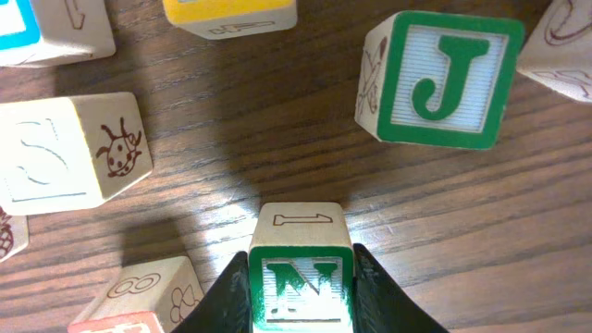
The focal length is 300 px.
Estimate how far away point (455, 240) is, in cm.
11.5
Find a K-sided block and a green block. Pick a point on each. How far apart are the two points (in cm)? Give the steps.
K-sided block: at (216, 18), depth ~ 6.9 cm
Green block: at (301, 276), depth ~ 8.3 cm
Difference across the image ~ 6.8 cm
Depth difference = 8.3 - 6.9 = 1.4 cm
Straight-line distance = sqrt(difference across the image**2 + depth difference**2) = sqrt(6.8**2 + 1.4**2) = 6.9 cm
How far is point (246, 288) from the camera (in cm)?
8.3
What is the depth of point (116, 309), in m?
0.095
